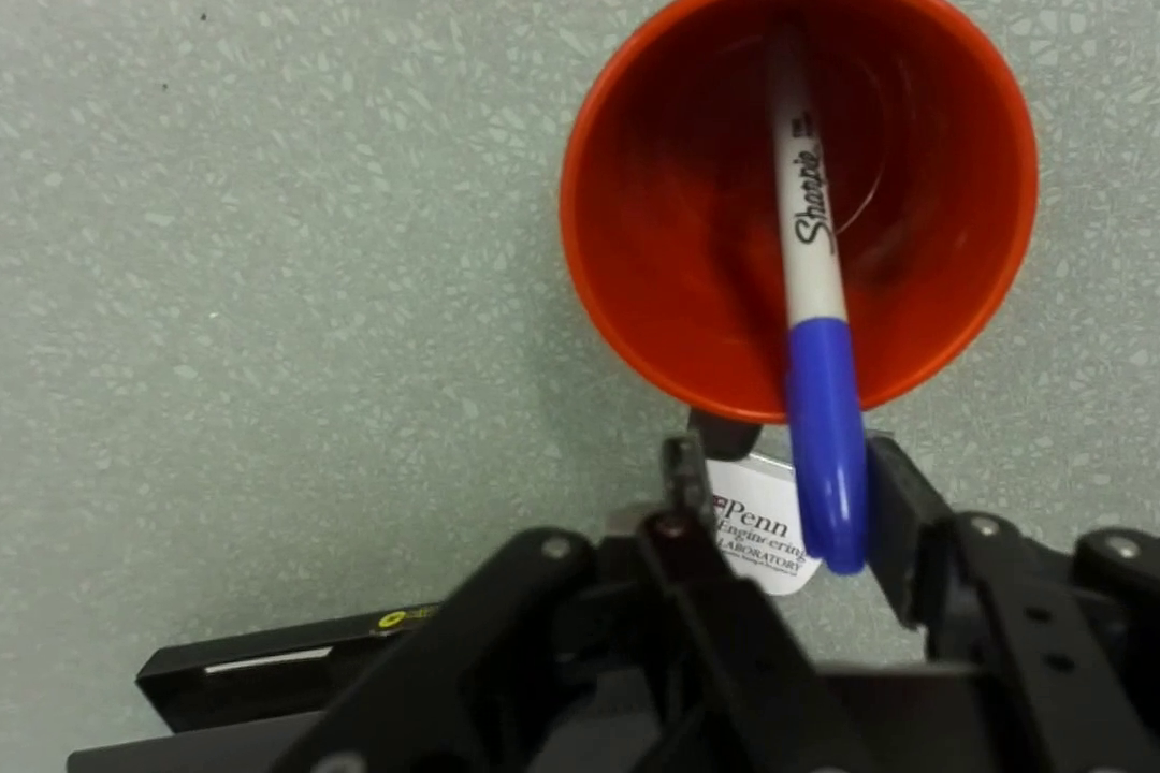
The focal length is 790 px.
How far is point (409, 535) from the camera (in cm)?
31.1
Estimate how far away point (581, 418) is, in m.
0.276
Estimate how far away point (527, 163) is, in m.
0.237
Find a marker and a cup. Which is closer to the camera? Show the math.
Marker: at (825, 433), depth ≈ 15.5 cm
Cup: at (925, 130), depth ≈ 18.5 cm
Compare the depths: 15.5 < 18.5
Closer to the camera: marker
